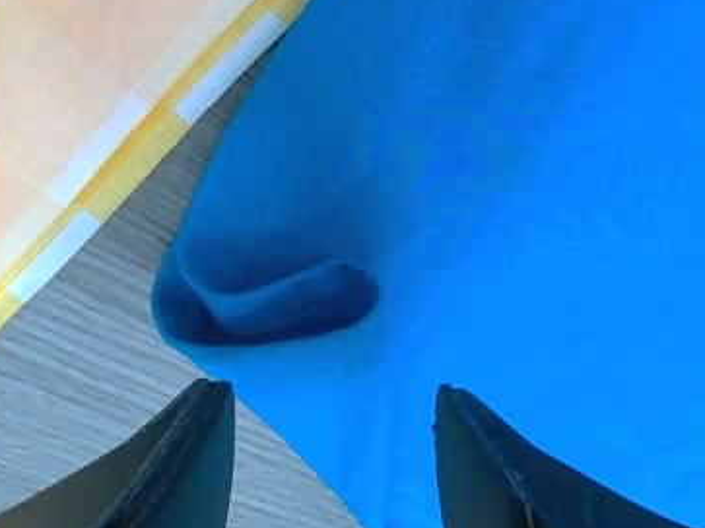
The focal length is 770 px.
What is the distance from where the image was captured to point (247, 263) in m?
0.16

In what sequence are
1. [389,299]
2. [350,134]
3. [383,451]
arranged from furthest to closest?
[383,451]
[389,299]
[350,134]

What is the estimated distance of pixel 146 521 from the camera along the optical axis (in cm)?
8.1

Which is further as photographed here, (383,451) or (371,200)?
(383,451)

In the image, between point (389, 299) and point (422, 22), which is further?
point (389, 299)

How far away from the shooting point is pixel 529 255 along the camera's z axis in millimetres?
177

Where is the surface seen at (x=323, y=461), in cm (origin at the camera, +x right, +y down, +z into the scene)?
(-0.8, 5.2, 19.7)

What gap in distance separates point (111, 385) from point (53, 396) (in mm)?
14

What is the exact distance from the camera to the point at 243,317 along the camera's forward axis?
165 mm

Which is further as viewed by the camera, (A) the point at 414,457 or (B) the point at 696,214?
(A) the point at 414,457

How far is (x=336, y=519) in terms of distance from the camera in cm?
21.8

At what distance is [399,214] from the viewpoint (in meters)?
0.17

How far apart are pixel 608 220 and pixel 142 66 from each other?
0.351ft

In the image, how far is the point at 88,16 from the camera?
5.09 inches

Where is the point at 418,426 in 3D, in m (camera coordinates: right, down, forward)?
(0.017, 0.043, 0.198)

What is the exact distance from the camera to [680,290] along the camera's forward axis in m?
0.19

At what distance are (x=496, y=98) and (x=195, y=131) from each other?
0.06 meters

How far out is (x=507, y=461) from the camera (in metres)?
0.10

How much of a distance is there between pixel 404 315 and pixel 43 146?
8.6 cm

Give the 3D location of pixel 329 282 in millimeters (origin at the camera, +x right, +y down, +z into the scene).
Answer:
(-5, 4, 169)

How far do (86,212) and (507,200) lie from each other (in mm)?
88

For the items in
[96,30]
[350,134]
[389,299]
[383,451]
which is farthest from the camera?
[383,451]

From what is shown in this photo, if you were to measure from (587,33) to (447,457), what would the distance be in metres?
0.09
